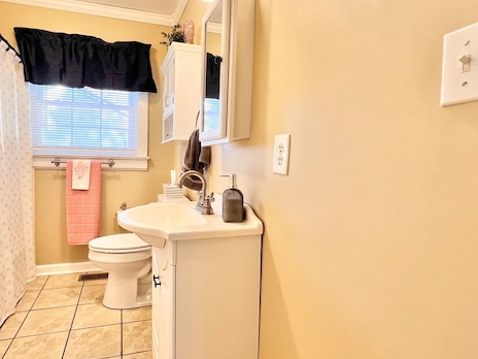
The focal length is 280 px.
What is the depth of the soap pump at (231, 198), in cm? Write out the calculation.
Endpoints: (233, 173), (233, 223)
Actual size ≈ 19.7 cm
Size in pixels = 223 - 173 = 50 px
Depth = focal length · actual size / size in pixels = 280 · 19.7 / 50 = 110.3 cm
